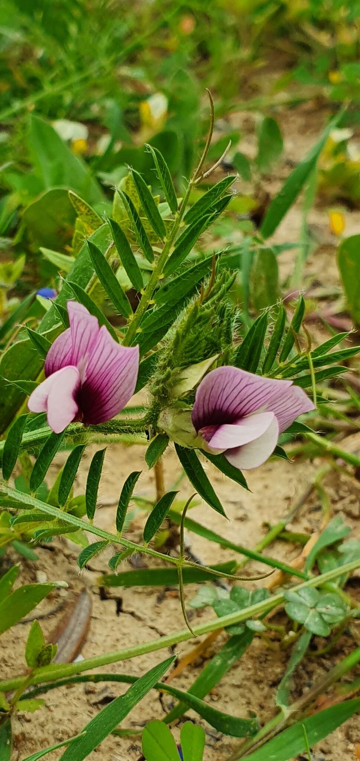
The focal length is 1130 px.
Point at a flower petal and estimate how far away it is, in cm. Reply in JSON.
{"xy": [245, 398], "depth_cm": 18.7}
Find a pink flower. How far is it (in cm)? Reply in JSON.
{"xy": [84, 374], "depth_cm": 18.7}
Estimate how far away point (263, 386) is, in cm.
18.5
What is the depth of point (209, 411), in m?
0.189
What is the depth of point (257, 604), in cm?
25.3
